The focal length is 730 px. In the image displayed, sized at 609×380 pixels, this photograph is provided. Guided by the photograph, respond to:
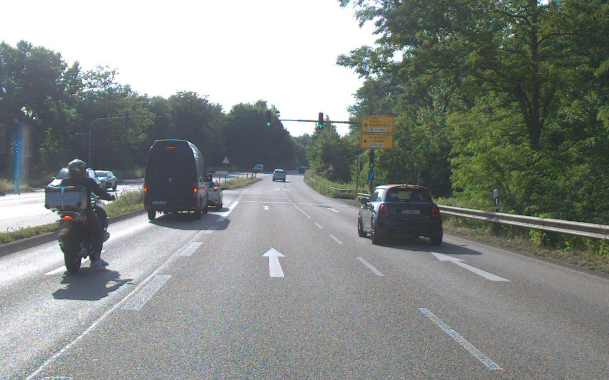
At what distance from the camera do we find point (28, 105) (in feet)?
246

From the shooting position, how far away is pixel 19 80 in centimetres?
7705

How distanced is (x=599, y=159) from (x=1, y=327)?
2184 centimetres

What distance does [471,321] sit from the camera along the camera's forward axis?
8195mm

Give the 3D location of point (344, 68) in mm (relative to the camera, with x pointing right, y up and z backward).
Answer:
(1709, 4946, -30937)

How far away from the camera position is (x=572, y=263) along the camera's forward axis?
47.5ft

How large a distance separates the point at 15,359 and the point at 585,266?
36.1ft

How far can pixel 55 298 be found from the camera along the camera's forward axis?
30.5 feet

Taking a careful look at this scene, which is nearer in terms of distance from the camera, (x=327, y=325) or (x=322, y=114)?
(x=327, y=325)

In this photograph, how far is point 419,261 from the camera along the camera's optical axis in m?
14.3

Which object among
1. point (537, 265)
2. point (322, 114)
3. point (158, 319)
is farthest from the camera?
point (322, 114)

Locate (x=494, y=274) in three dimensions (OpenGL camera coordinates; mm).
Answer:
(3259, -1376, -12531)

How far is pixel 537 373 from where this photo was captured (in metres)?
6.02

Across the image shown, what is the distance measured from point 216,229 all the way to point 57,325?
14762 millimetres

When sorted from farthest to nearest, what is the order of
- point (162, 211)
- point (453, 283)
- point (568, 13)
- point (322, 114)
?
1. point (322, 114)
2. point (568, 13)
3. point (162, 211)
4. point (453, 283)

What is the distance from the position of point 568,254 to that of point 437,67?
39.6 ft

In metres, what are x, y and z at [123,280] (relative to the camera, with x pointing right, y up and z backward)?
(-2.79, -1.33, -11.09)

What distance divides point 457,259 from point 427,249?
8.21 ft

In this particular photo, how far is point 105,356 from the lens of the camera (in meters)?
6.30

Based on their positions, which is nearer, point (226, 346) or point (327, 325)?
point (226, 346)

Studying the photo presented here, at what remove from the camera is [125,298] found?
9.41 m

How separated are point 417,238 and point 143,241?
21.9 ft
